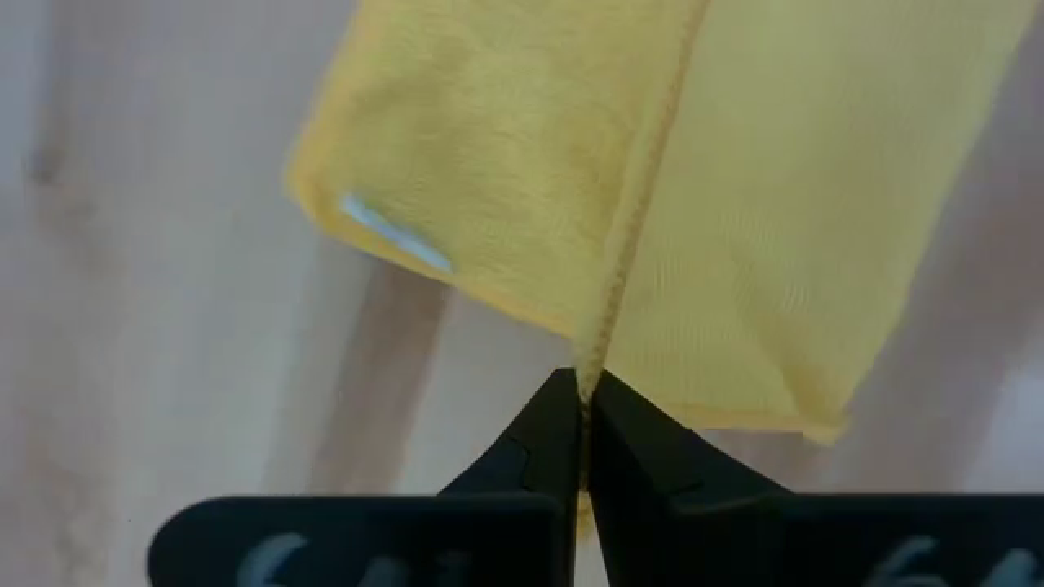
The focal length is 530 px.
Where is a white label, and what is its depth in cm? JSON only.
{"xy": [392, 233], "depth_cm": 15.1}
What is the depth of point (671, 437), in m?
0.07
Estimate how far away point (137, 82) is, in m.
0.15
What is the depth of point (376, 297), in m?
0.16
